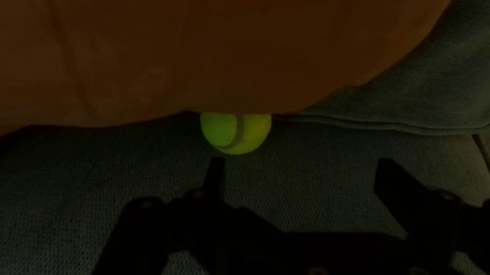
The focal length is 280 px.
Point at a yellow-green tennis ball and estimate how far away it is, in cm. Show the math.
Position in the image: (235, 132)
Endpoints: (203, 132), (267, 135)
Span in pixels = √((267 − 203)² + (135 − 132)²) = 64 px
Physical span ≈ 5.4 cm
Depth = focal length × physical span / span in pixels = 280 × 5.4 / 64 = 23.6 cm
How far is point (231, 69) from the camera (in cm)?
11.7
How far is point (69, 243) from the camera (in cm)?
20.6
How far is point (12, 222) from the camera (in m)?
0.212
